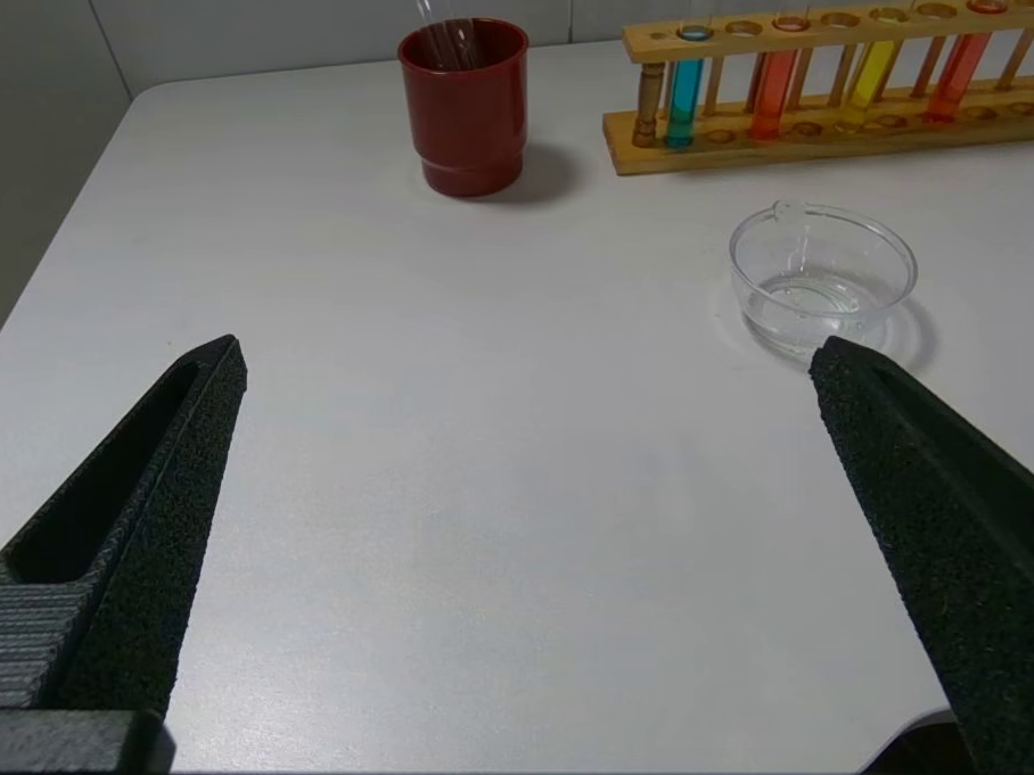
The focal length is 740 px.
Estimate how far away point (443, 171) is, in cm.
48.6
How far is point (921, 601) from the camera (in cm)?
9.3
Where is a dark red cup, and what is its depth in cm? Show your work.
Pixel: (468, 104)
Edge pixels: (411, 119), (525, 98)
Size in pixels = sqrt((525 - 411)^2 + (119 - 98)^2) = 116 px
Actual size: about 7.3 cm
Distance from the camera = focal length * actual size / size in pixels = 740 * 7.3 / 116 = 46.6 cm
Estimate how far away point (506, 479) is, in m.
0.341
